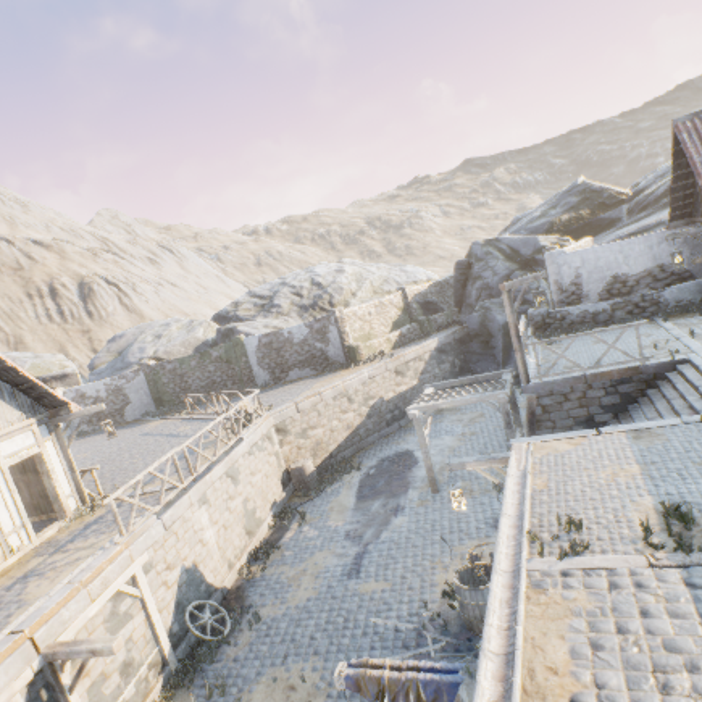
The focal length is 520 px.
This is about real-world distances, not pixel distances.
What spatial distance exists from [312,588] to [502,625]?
8.79 m

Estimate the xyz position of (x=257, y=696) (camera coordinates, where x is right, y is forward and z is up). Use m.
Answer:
(-1.93, 9.91, -7.09)

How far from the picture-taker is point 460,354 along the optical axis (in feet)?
100

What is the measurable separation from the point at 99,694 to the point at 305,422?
13.9 metres

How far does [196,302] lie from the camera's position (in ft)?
232

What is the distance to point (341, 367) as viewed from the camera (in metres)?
28.2

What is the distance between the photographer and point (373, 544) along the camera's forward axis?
14964 mm

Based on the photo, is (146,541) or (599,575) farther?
(146,541)

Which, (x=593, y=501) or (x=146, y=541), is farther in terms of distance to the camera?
(x=146, y=541)

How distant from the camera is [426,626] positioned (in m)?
10.8

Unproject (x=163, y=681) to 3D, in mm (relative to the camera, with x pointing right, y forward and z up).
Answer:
(-4187, 10650, -7398)

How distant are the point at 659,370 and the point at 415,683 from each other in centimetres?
1184

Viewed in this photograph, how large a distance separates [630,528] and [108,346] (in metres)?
37.0

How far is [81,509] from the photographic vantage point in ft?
46.2

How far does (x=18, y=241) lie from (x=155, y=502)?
68392 mm

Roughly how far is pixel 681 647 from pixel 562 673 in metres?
1.13

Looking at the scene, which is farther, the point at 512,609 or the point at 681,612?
the point at 512,609

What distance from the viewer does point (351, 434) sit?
78.5 ft

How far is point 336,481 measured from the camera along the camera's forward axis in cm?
2087

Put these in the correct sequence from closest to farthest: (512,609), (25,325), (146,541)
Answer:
1. (512,609)
2. (146,541)
3. (25,325)

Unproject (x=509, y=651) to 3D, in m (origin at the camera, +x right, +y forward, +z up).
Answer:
(1.64, 5.32, -3.17)

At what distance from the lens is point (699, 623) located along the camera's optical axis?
5191 mm

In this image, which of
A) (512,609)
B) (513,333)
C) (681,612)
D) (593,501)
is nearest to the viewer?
(681,612)
